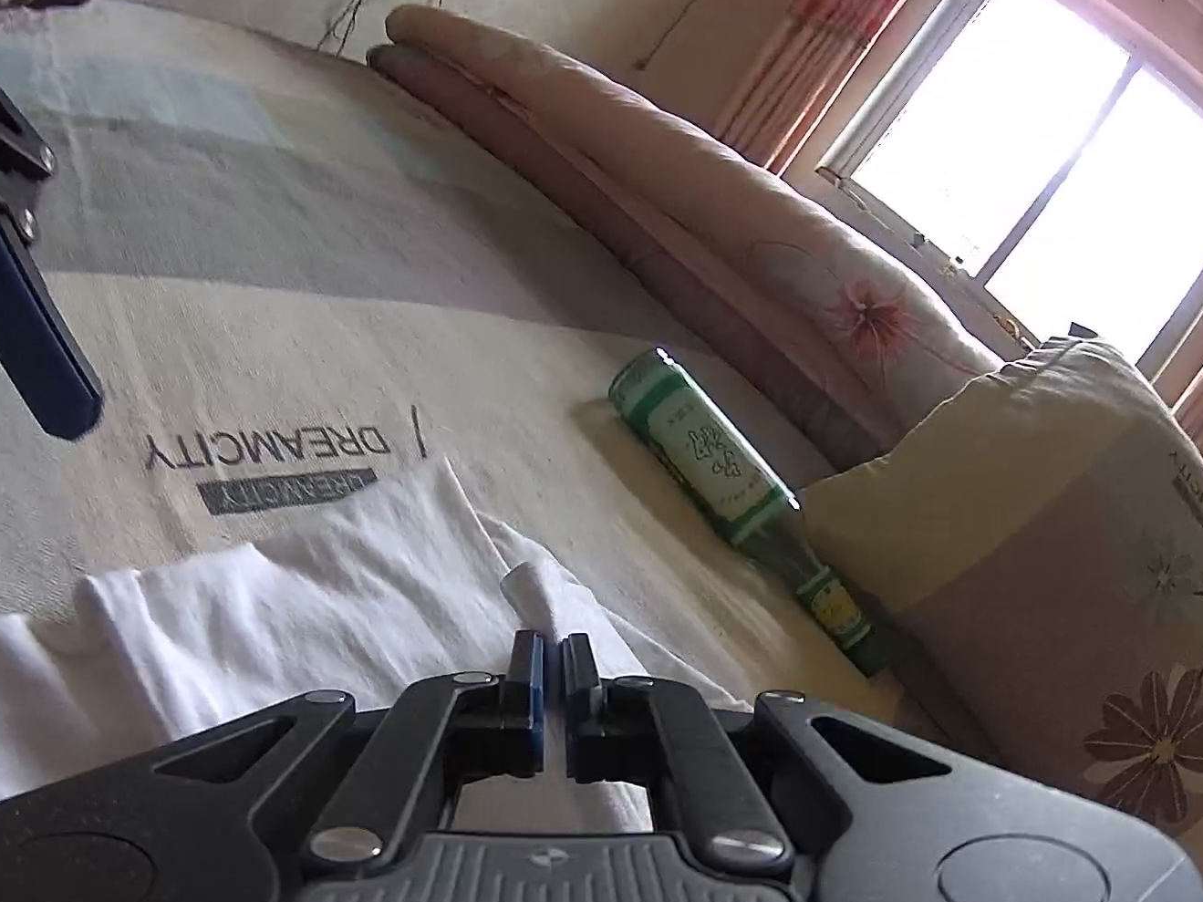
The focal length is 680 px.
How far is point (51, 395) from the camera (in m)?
0.116
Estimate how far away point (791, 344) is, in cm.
64.6
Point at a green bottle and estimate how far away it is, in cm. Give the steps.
Position in the image: (719, 486)
Edges: (725, 541), (787, 488)
Apparent span = √((787 - 725)² + (541 - 488)²) = 82 px
Actual span ≈ 4.9 cm
Depth = focal length · actual span / apparent span = 680 · 4.9 / 82 = 40.6 cm
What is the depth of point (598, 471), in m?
0.361
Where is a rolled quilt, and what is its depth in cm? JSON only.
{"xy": [664, 167], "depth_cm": 71.4}
